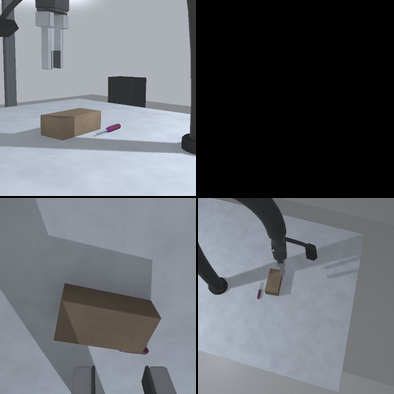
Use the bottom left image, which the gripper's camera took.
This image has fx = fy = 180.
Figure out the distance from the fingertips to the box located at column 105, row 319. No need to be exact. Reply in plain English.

10 cm, roughly.

